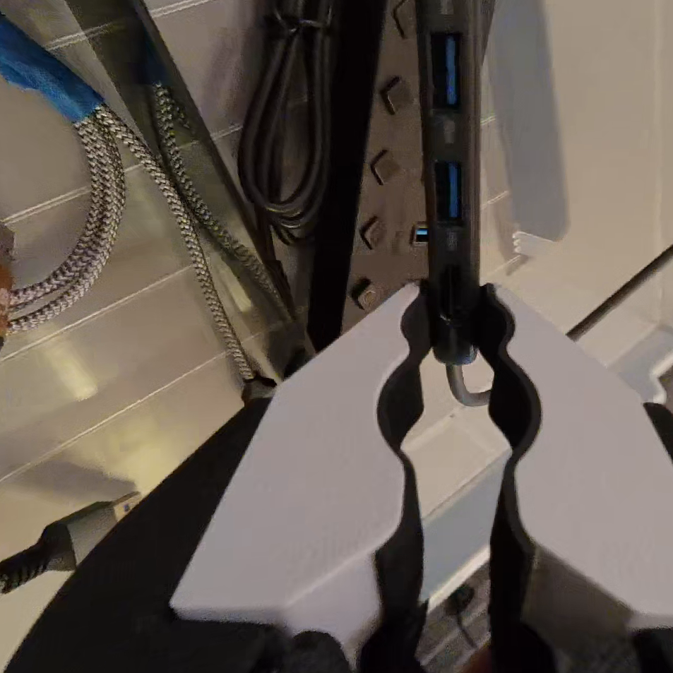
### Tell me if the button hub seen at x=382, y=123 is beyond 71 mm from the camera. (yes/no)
Yes.

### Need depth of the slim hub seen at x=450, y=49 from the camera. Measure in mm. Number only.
97

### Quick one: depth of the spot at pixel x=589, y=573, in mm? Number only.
62

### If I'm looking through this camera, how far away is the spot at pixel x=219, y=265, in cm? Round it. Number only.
21

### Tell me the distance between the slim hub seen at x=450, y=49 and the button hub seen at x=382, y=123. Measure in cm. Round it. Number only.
8

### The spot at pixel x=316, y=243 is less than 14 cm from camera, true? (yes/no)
No.

